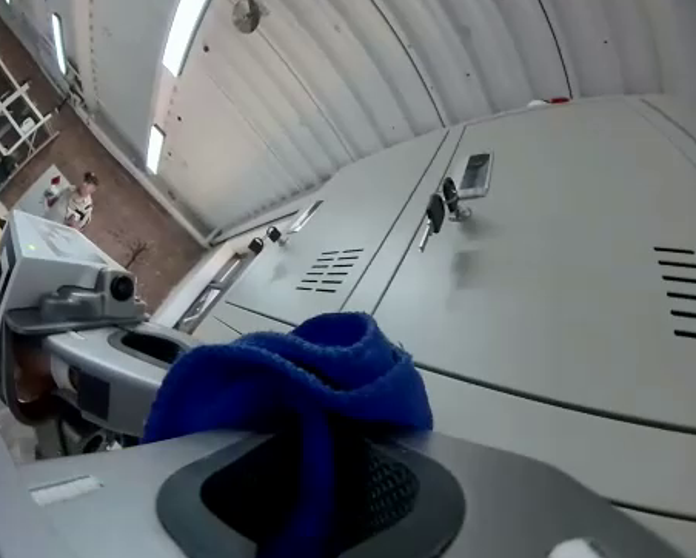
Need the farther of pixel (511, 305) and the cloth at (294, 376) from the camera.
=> The more distant is pixel (511, 305).
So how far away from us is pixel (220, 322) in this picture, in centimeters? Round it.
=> 30 centimeters or so.
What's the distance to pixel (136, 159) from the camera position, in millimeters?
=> Roughly 2865 millimeters from the viewpoint.
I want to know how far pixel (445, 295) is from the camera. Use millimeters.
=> The camera is 147 millimeters from pixel (445, 295).
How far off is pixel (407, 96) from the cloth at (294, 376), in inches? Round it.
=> roughly 66 inches
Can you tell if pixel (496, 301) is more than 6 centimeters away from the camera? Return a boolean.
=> True
